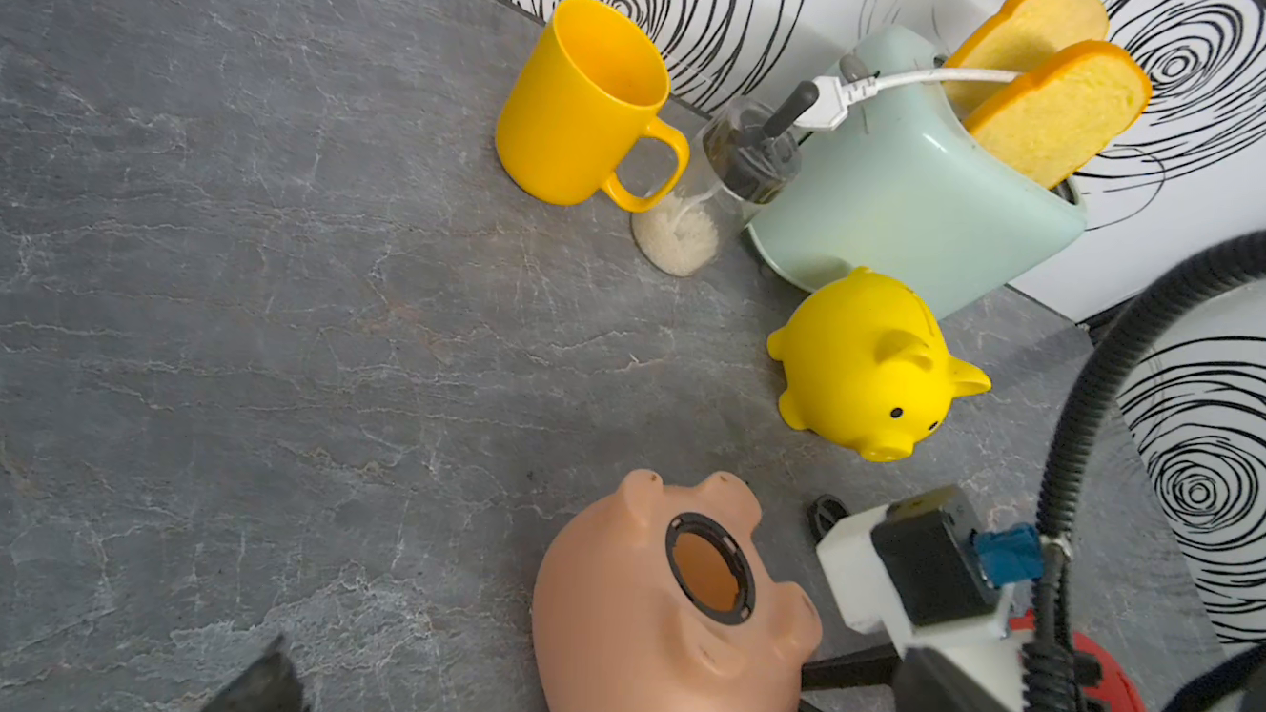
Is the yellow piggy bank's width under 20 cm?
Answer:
Yes.
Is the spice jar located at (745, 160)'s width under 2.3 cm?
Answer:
No.
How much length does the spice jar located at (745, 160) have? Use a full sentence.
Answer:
The real-world length of the spice jar located at (745, 160) comes to approximately 11.3 cm.
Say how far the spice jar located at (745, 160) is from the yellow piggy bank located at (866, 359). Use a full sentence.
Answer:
A string stretched from the spice jar located at (745, 160) to the yellow piggy bank located at (866, 359) would measure 13.9 cm.
